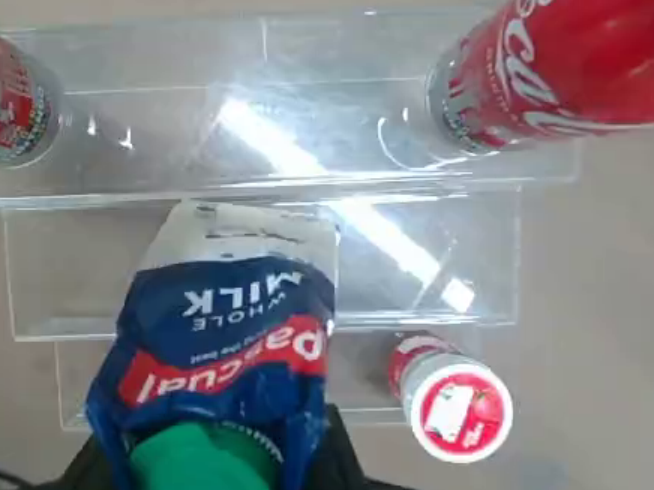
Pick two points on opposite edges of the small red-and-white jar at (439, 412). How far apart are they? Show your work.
True size ≈ 5.4 cm
Endpoints: (420, 445), (471, 358)
Apparent size = √((471 − 420)² + (445 − 358)²) = 101 px
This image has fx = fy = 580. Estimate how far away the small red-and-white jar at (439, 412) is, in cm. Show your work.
Distance = focal length × true size ÷ apparent size = 580 × 5.4 ÷ 101 = 31.0 cm
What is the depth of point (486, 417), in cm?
30.8
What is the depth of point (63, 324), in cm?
41.2
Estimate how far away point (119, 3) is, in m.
0.39
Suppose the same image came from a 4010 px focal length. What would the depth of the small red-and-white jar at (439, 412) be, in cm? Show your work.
Distance = focal length × true size ÷ apparent size = 4010 × 5.4 ÷ 101 = 214.4 cm
